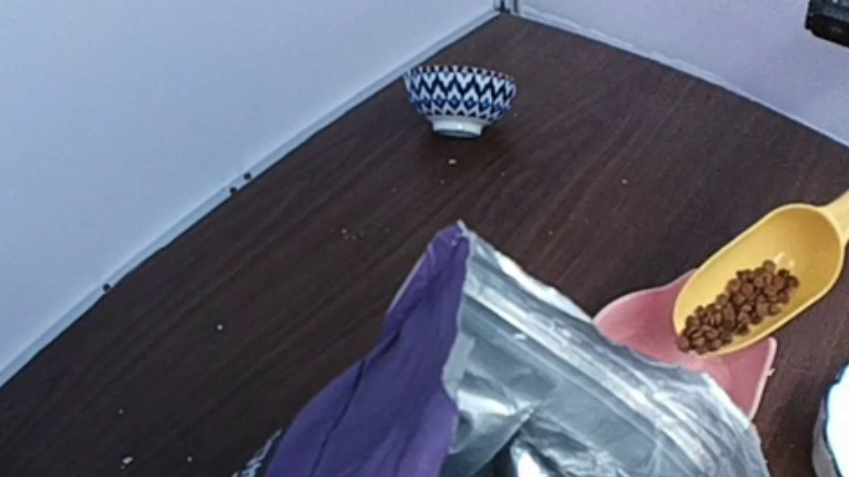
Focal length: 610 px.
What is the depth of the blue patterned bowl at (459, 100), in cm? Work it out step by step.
Physical span ≈ 10.0 cm
Edge pixels: (410, 101), (512, 101)
Apparent span = 512 - 410 = 102 px
Depth = focal length * physical span / apparent span = 610 * 10.0 / 102 = 59.8 cm
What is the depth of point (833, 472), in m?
0.303
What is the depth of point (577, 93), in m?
0.639
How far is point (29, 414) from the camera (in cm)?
49.2
